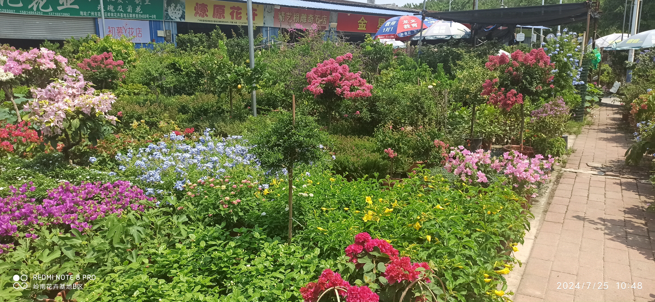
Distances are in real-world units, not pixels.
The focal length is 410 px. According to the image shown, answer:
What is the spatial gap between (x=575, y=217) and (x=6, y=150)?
25.2 feet

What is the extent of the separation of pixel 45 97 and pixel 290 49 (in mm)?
9710

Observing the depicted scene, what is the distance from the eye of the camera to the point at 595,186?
20.1ft

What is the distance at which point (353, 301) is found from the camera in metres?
2.25

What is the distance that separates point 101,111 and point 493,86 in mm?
5996

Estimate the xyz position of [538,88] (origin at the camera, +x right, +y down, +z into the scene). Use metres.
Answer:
(3.43, -1.02, 6.67)

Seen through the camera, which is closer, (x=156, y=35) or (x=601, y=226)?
(x=601, y=226)

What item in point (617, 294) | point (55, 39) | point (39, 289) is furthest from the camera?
point (55, 39)

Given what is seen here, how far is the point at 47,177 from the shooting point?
15.4ft

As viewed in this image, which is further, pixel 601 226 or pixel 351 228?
pixel 601 226

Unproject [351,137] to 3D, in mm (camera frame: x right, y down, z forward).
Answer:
(442, -242, 7484)

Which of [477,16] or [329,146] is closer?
[329,146]

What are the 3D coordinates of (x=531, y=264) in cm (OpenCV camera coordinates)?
(197, 110, 394)

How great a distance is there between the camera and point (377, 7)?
108ft

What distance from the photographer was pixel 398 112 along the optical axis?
7844 millimetres

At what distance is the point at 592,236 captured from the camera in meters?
4.53

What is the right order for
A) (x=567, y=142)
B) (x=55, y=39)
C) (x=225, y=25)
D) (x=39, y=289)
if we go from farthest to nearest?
(x=225, y=25), (x=55, y=39), (x=567, y=142), (x=39, y=289)

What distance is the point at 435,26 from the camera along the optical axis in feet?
54.1

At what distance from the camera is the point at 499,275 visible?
308 cm

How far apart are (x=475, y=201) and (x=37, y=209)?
159 inches

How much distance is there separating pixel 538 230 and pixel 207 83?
31.6 feet

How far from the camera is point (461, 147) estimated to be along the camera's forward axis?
5.72m

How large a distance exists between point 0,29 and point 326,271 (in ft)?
70.4
